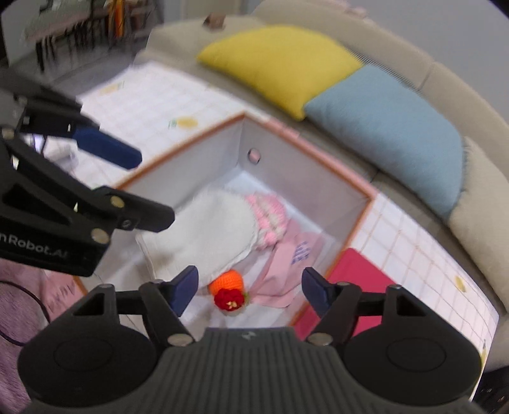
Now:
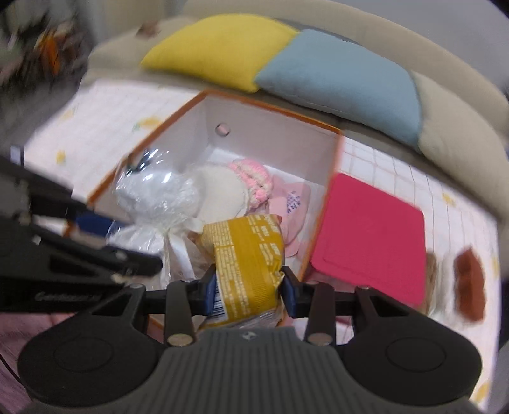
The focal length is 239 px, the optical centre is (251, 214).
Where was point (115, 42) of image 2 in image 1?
[177, 27]
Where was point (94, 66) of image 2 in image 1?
[151, 45]
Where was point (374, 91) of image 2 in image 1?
[421, 151]
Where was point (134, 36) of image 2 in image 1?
[200, 25]
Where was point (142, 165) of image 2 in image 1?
moved
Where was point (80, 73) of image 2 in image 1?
[141, 45]
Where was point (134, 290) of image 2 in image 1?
on the gripper
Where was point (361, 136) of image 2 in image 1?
[395, 195]
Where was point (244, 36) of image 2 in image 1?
[306, 57]
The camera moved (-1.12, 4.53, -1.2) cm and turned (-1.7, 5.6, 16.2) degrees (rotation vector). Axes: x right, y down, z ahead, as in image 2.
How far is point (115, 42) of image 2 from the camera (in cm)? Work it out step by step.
In image 1: (177, 27)
Lens distortion: too large to triangulate
Depth: about 68.9 cm
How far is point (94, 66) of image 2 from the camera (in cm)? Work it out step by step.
In image 1: (151, 45)
Lens distortion: too large to triangulate
Depth: about 70.0 cm
